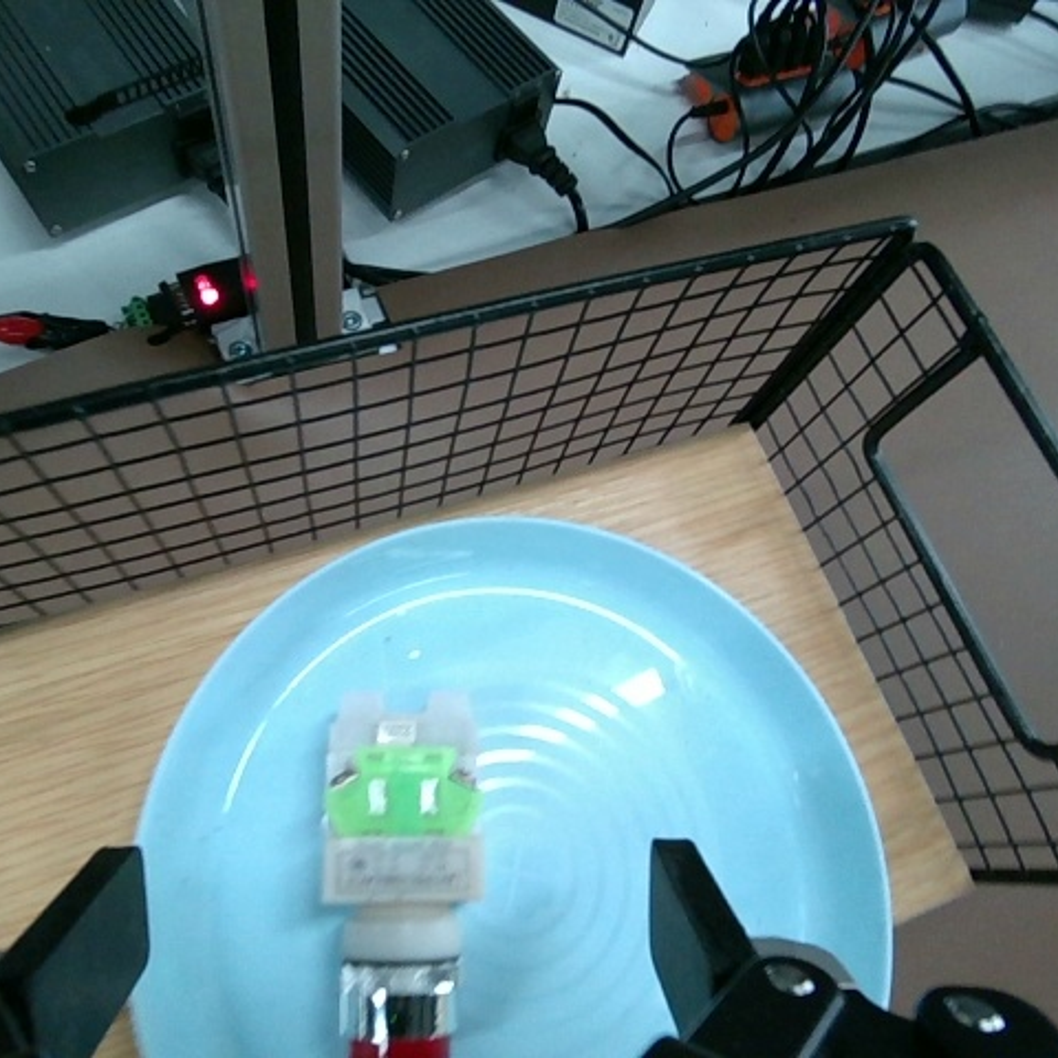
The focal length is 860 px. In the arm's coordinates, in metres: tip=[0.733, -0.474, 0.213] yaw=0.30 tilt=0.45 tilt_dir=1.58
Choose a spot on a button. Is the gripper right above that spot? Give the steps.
Button: at (400, 818)
Where the gripper would land: (391, 859)
Error right in the picture ≈ 0.002 m
Error up in the picture ≈ 0.009 m
Picture right, in the arm's axes = (cos(yaw), sin(yaw)) = (cos(0.30), sin(0.30)) = (0.955, 0.296)
Picture up, in the arm's axes = (-sin(yaw), cos(yaw)) = (-0.296, 0.955)
Move = error right × picture right + error up × picture up = 0.002 × (0.955, 0.296) + 0.009 × (-0.296, 0.955) = (-0.001, 0.009) m
New position = tip + move = (0.733, -0.474) + (-0.001, 0.009) = (0.732, -0.465) m
Length of the move = √((-0.001)² + 0.009²) = 0.009 m
Lined up (within 0.02 m)? 0.009 < 0.02, so yes
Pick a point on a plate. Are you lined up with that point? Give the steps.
Plate: at (693, 750)
Where the gripper would land: (391, 859)
Error right in the picture ≈ 0.082 m
Error up in the picture ≈ 0.026 m
Picture right, in the arm's axes = (cos(yaw), sin(yaw)) = (cos(0.30), sin(0.30)) = (0.955, 0.296)
Picture up, in the arm's axes = (-sin(yaw), cos(yaw)) = (-0.296, 0.955)
Move = error right × picture right + error up × picture up = 0.082 × (0.955, 0.296) + 0.026 × (-0.296, 0.955) = (0.071, 0.049) m
New position = tip + move = (0.733, -0.474) + (0.071, 0.049) = (0.804, -0.425) m
Length of the move = √(0.071² + 0.049²) = 0.086 m
Lined up (within 0.02 m)? 0.086 ≥ 0.02, so no
